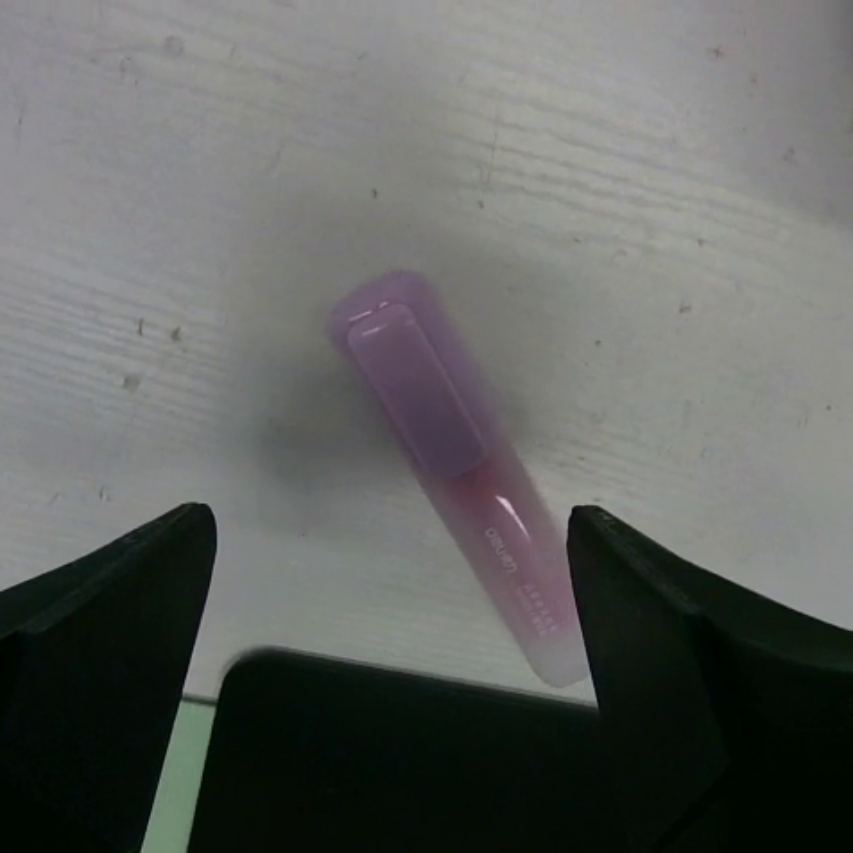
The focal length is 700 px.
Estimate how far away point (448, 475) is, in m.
0.162
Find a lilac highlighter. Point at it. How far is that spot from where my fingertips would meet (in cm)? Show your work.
Where the fingertips would meet: at (389, 516), depth ≈ 14.9 cm
Lilac highlighter: at (389, 327), depth ≈ 15.4 cm
Ahead = object depth − fingertip depth = 15.4 − 14.9 = 0.5 cm
Right of the fingertips ≈ 0.0 cm
Down from the fingertips ≈ -4.1 cm
Distance = √(ahead² + right² + down²) = √(0.5² + 0.0² + (-4.1)²) = 4.1 cm
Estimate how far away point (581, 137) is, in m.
0.148
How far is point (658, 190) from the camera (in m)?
0.153
